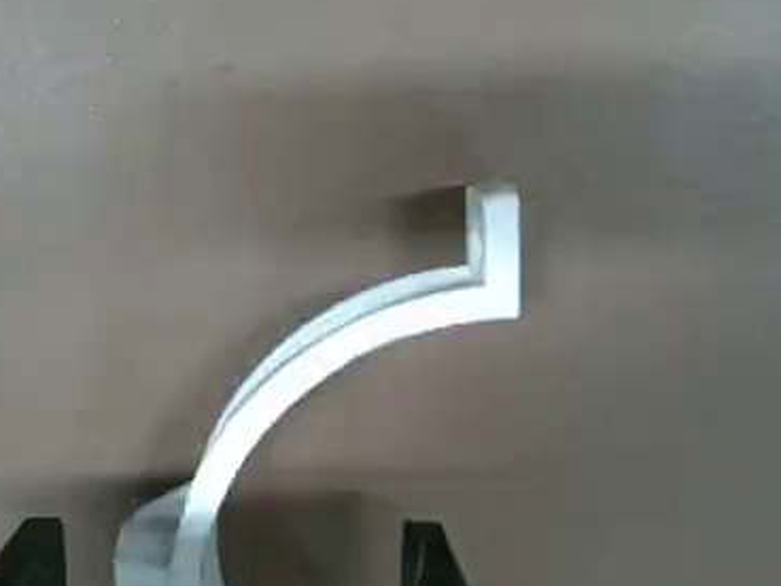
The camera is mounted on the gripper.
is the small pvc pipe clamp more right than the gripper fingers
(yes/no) no
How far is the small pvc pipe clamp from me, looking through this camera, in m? Around 0.149 metres.
